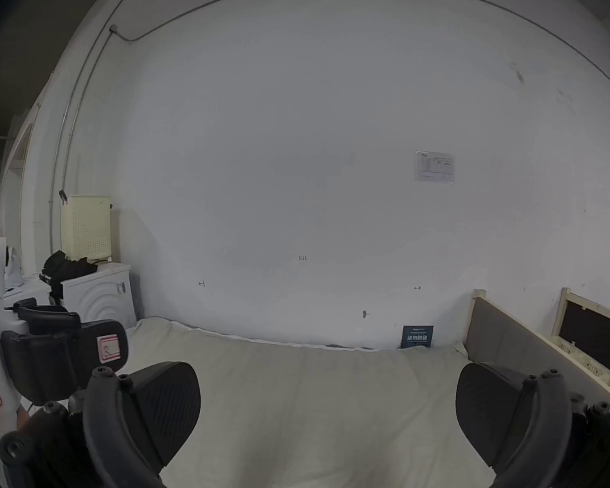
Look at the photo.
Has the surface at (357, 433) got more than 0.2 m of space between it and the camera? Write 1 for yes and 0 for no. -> 1
